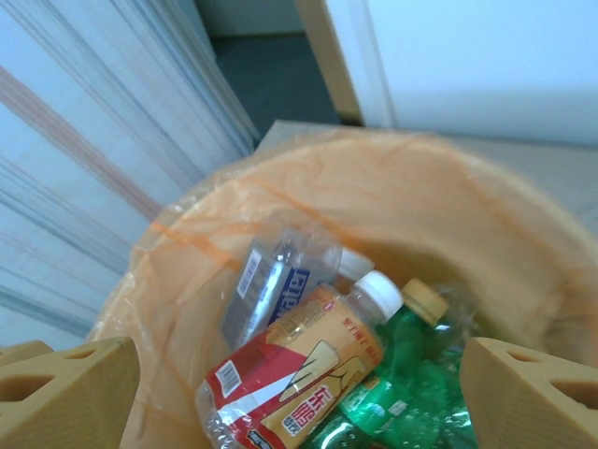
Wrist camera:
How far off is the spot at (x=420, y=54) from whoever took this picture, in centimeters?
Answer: about 51.9 centimeters
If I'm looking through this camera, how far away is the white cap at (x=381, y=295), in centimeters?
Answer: about 22.8 centimeters
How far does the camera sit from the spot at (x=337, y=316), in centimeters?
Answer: about 20.6 centimeters
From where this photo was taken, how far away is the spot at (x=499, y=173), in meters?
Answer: about 0.172 meters
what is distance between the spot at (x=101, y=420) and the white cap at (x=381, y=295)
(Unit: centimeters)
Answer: about 17.6 centimeters
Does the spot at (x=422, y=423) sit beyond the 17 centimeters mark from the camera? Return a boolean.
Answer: true
